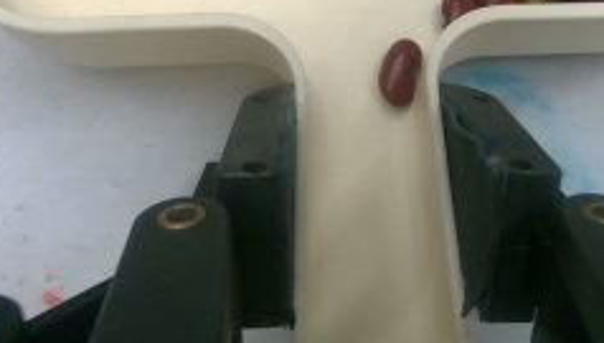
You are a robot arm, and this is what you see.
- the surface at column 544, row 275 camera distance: 67 millimetres
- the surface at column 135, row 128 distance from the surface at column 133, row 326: 88 millimetres
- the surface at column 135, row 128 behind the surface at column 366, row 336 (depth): 37 millimetres
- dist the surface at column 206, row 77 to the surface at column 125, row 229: 39 millimetres
